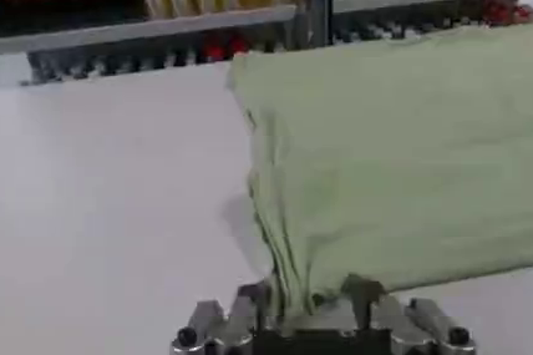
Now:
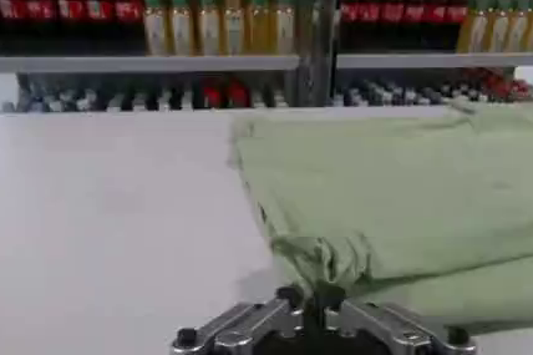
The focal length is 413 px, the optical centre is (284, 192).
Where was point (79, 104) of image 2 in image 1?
[89, 75]
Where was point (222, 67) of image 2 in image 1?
[221, 24]
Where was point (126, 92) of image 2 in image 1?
[133, 61]
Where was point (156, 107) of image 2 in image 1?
[161, 67]
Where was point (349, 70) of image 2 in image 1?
[346, 13]
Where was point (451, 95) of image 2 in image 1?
[451, 28]
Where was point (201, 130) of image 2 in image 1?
[205, 82]
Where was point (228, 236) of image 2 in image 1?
[233, 163]
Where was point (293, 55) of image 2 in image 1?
[289, 4]
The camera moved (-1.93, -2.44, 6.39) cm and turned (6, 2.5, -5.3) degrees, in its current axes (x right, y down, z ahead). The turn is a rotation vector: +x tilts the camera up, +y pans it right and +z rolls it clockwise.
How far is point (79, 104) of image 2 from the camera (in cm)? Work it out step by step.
Same point in image 1: (89, 75)
Lens distortion: small
Without the rotation = (89, 75) rotated by (-6, -2.5, 5.3) degrees = (82, 100)
Parallax in y = 100 - 104 = -4 px, too small to triangulate
Estimated depth: about 116.3 cm
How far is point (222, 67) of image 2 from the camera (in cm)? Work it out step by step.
Same point in image 1: (221, 24)
Lens distortion: small
Without the rotation = (221, 24) rotated by (-6, -2.5, 5.3) degrees = (219, 66)
Parallax in x = 219 - 222 = -3 px, too small to triangulate
Estimated depth: about 118.7 cm
